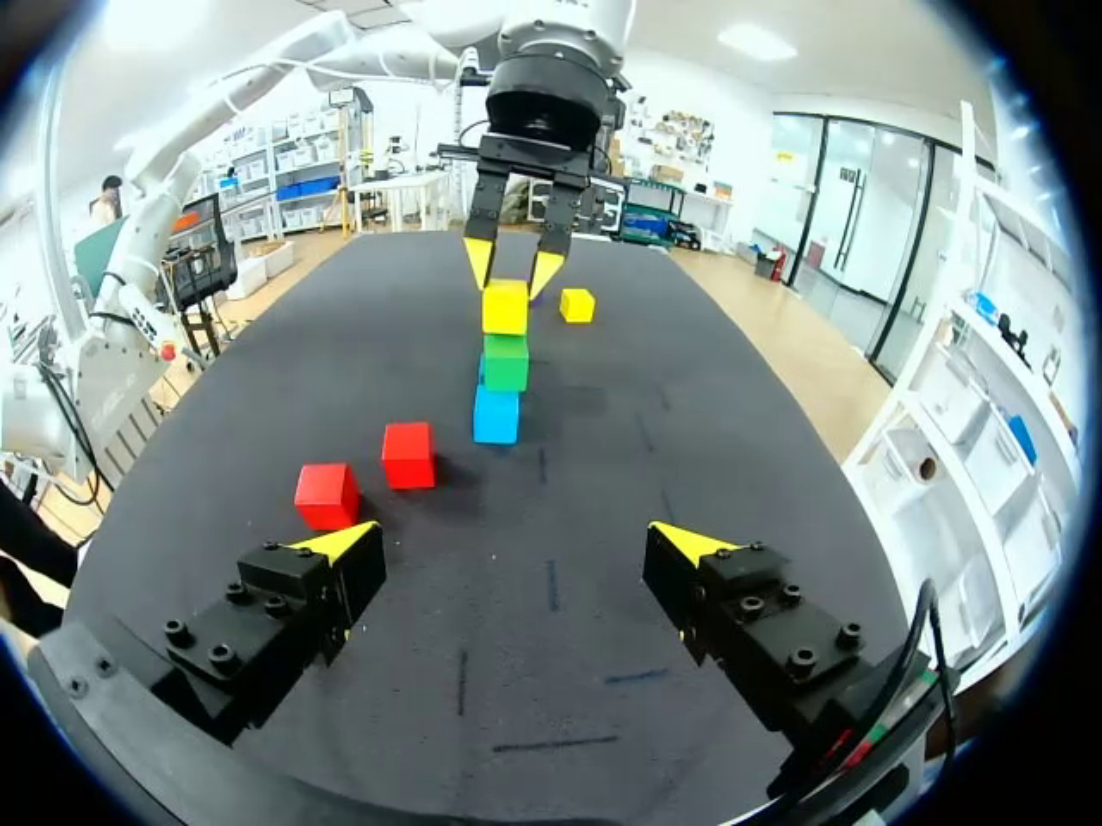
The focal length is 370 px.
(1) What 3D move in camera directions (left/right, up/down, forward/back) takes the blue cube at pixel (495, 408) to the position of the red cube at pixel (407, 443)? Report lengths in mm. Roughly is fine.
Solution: Left 51 mm, down 21 mm, back 32 mm.
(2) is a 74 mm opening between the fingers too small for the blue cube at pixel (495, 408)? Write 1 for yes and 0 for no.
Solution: 0
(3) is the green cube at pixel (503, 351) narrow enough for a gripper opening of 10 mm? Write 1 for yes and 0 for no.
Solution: 0
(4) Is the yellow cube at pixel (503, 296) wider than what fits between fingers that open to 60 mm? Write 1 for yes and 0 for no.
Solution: 0
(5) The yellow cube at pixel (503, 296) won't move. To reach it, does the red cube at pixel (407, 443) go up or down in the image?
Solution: Up.
